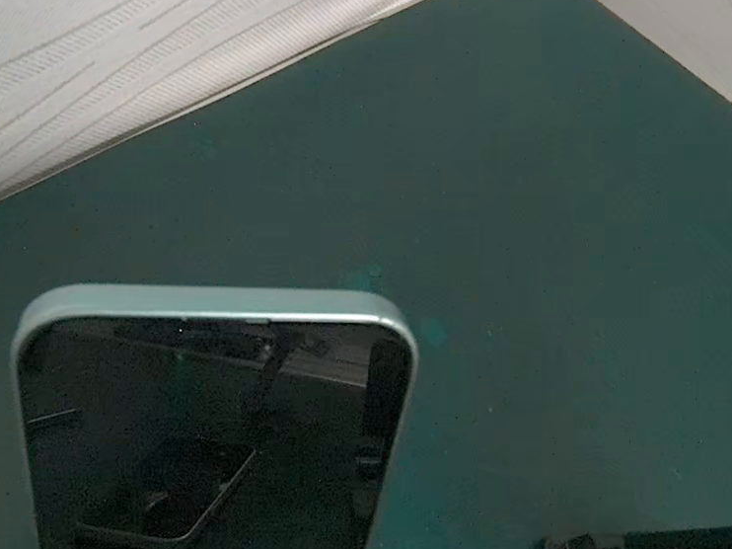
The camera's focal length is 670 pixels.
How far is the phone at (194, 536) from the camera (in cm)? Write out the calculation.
True span ≈ 6.9 cm
Edge pixels: (36, 536), (370, 536)
Span in pixels = 370 − 36 = 334 px
Depth = focal length × true span / span in pixels = 670 × 6.9 / 334 = 13.8 cm
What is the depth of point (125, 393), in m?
0.12
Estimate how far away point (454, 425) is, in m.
0.31
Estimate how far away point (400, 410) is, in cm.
12.5
